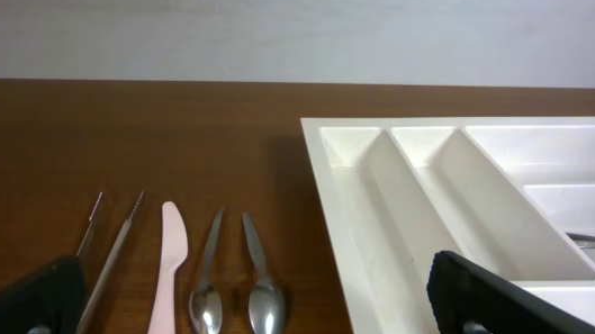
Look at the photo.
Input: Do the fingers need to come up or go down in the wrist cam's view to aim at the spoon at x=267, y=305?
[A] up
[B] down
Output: B
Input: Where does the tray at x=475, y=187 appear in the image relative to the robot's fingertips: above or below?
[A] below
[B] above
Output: B
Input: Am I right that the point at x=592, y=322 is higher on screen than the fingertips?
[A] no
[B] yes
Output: A
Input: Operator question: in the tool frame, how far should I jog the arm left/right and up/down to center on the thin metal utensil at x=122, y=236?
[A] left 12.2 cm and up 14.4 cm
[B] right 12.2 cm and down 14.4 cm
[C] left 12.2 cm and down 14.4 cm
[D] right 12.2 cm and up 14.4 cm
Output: C
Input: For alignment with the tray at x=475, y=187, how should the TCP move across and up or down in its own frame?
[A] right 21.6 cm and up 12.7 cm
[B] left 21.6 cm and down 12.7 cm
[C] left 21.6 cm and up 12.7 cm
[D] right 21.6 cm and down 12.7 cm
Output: D
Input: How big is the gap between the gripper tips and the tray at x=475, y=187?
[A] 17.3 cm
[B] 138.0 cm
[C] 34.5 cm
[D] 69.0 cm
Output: C
